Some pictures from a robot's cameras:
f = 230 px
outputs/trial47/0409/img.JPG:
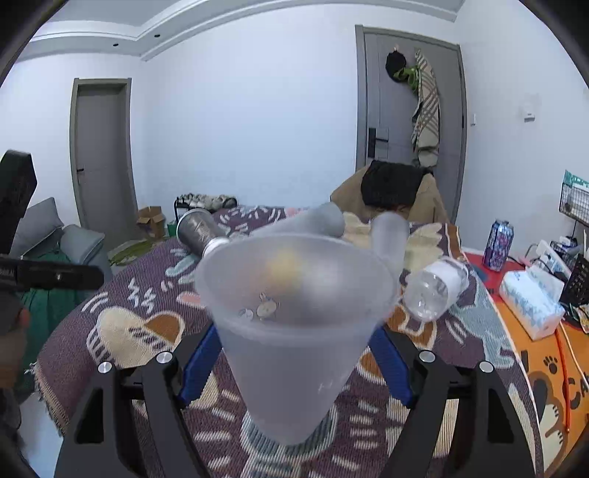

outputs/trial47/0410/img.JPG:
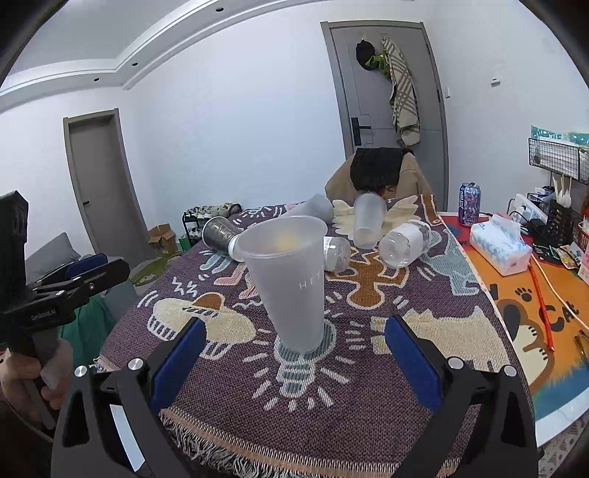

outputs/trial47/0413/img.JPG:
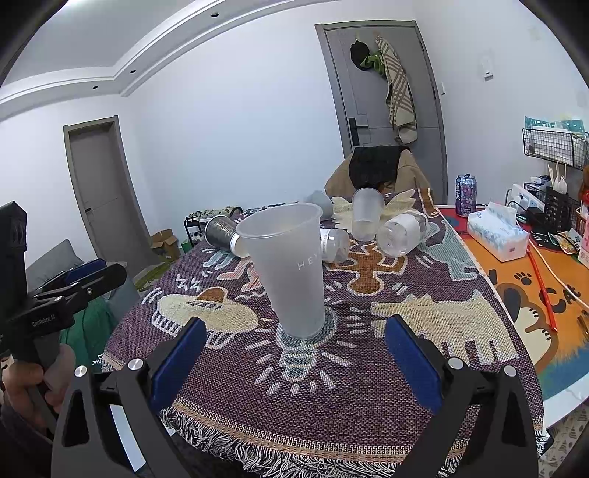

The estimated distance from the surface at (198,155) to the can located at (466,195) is 2.23 m.
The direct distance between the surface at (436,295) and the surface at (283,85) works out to 1.94 m.
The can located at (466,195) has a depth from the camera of 0.46 m.
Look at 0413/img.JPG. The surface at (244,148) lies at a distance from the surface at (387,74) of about 1.38 m.
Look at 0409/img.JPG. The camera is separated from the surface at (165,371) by 0.06 m.
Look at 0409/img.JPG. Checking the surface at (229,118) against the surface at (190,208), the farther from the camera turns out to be the surface at (190,208).
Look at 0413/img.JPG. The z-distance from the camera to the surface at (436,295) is 0.28 m.
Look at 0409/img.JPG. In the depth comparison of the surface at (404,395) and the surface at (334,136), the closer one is the surface at (404,395).
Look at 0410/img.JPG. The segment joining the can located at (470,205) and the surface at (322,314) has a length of 0.51 m.
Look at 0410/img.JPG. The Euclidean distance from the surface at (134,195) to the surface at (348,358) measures 3.02 m.
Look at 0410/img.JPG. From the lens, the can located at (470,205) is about 0.45 m away.
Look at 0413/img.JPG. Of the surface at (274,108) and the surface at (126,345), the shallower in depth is the surface at (126,345).
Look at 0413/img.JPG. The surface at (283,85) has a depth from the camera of 1.52 m.
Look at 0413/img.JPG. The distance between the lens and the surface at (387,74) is 1.20 m.
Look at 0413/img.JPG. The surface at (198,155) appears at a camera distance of 1.98 m.
